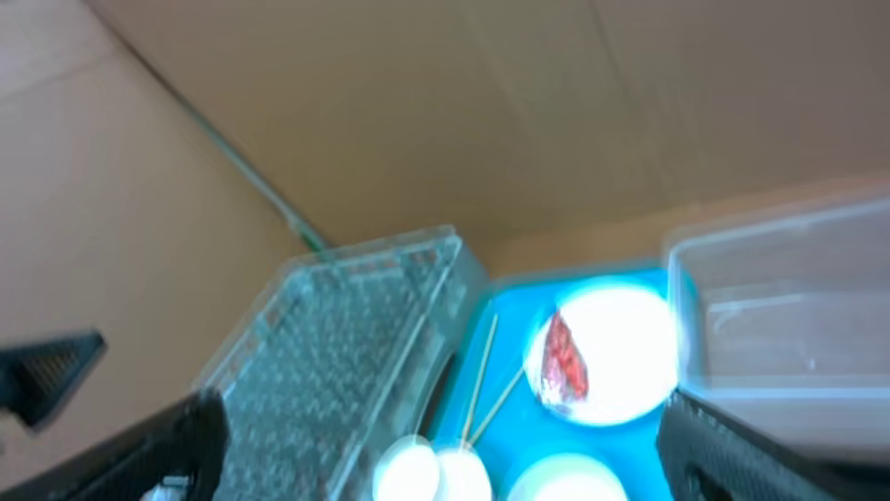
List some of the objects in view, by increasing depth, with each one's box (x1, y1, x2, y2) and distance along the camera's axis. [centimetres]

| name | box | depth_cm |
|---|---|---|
| clear plastic bin | [666, 198, 890, 462] | 45.5 |
| white plate | [524, 278, 679, 426] | 53.5 |
| metal wire basket | [197, 227, 487, 501] | 78.7 |

